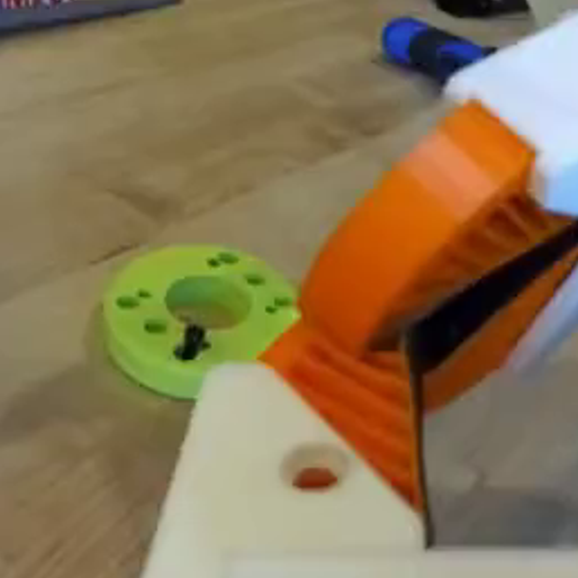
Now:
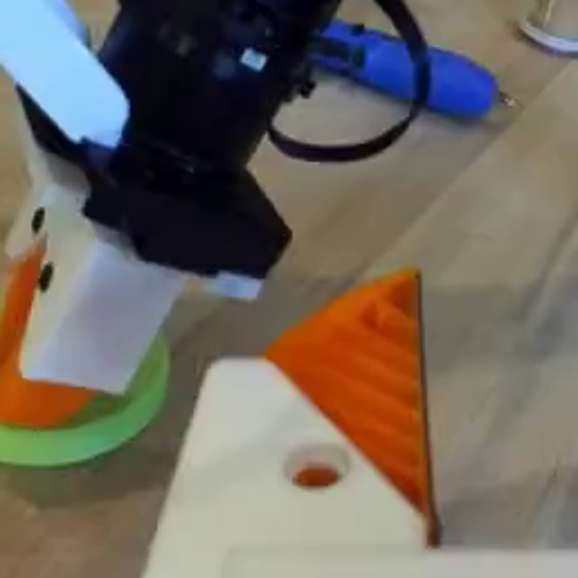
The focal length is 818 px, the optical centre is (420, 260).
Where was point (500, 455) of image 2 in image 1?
out of view
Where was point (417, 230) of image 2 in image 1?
hidden
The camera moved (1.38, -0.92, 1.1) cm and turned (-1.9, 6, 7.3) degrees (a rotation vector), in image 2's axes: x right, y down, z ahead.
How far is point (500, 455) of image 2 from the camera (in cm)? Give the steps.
Match in image 1: out of view, so can't triangulate
Depth ≈ 37.3 cm
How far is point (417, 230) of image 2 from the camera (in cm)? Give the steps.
Match in image 1: hidden, so can't triangulate
Depth ≈ 50.5 cm
